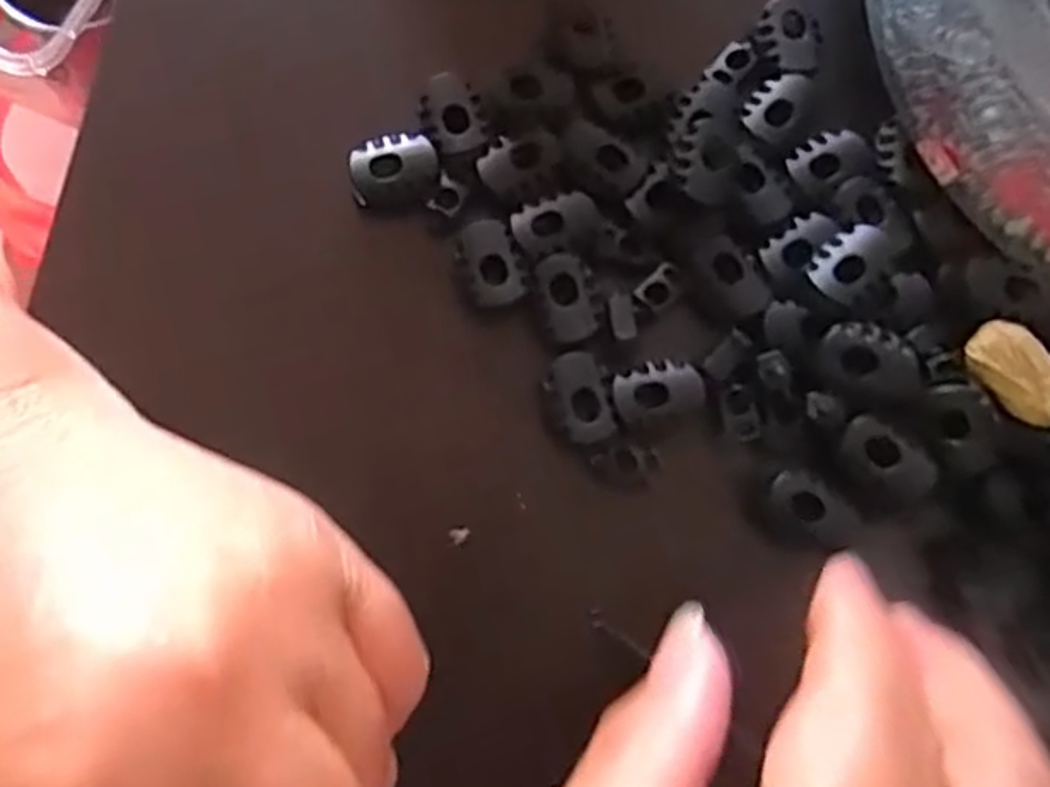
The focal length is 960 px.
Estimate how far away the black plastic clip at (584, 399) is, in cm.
22.5
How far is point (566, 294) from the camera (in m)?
0.229
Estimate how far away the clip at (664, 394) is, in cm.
22.7
